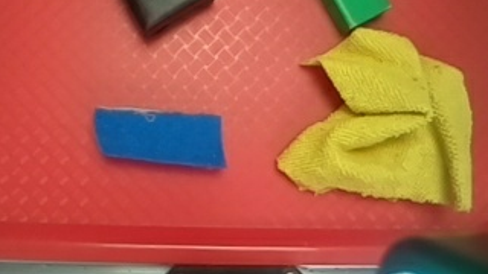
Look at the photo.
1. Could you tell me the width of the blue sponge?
approx. 28 millimeters
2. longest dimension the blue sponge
approx. 71 millimeters
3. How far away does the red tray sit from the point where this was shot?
approx. 287 millimeters
